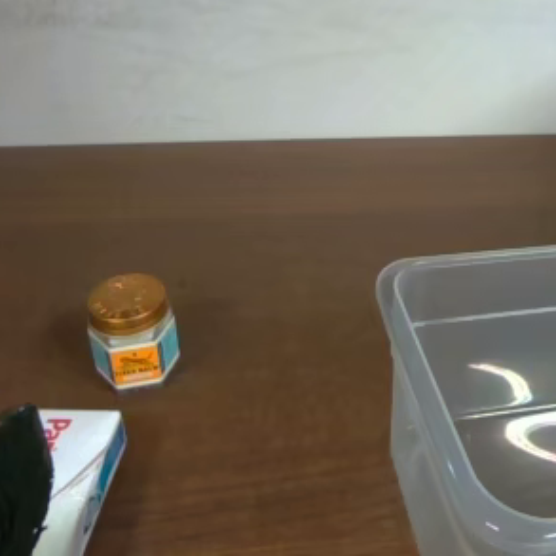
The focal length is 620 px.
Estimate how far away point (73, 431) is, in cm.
26.1
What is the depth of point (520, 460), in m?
0.295
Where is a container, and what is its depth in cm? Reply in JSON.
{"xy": [547, 336], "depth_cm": 29.6}
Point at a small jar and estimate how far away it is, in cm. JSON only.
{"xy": [133, 329], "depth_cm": 30.5}
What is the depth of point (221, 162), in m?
0.574
